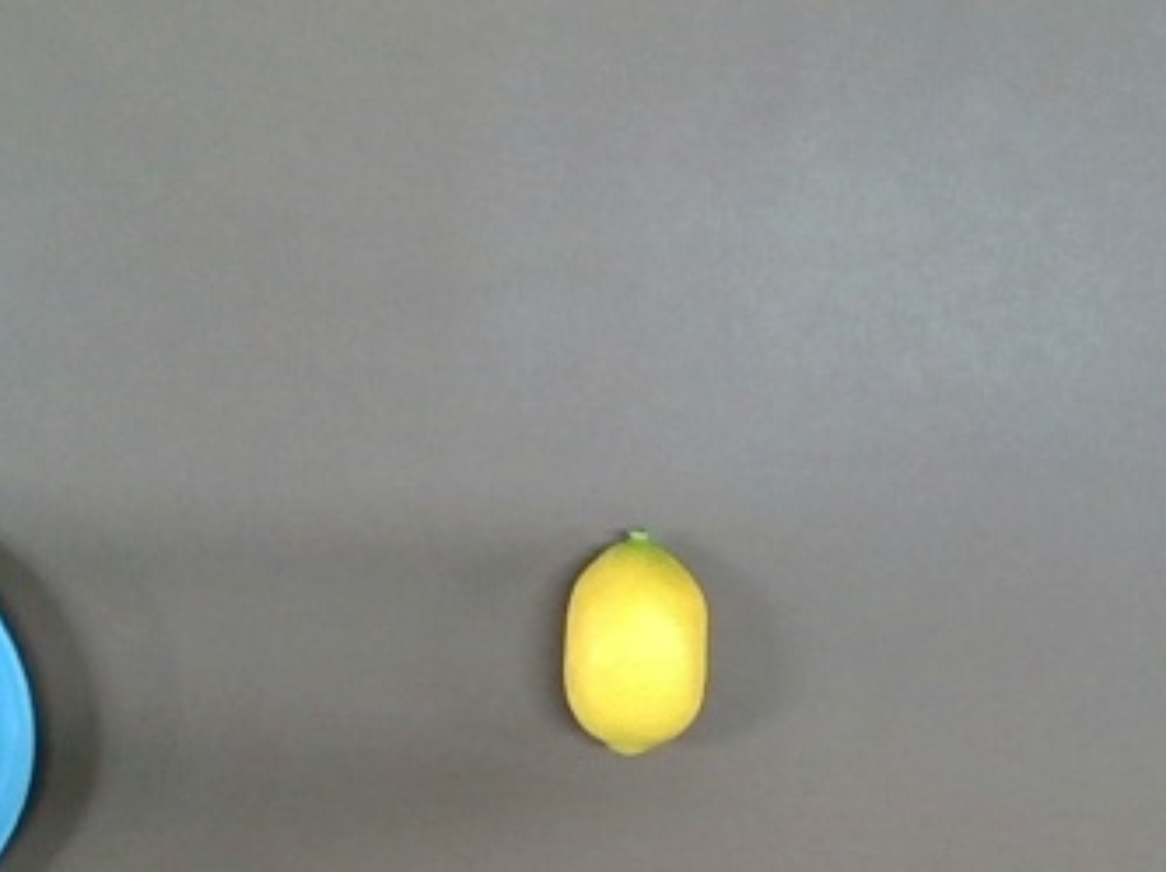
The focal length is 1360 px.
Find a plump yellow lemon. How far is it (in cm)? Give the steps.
Location: (635, 635)
Endpoints: (635, 534), (635, 754)
Size in pixels = 754 - 534 = 220 px
Real size ~ 9.0 cm
Depth = focal length * real size / size in pixels = 1360 * 9.0 / 220 = 55.6 cm
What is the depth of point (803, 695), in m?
0.604
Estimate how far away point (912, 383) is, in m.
0.582
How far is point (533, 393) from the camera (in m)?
0.578
